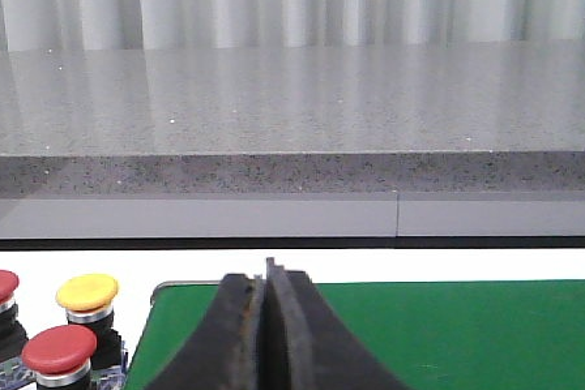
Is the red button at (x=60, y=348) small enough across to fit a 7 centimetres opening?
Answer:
yes
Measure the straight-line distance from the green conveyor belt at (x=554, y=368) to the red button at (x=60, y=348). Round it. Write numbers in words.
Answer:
twenty-five centimetres
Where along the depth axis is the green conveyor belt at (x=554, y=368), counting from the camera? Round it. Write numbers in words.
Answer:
thirty-two centimetres
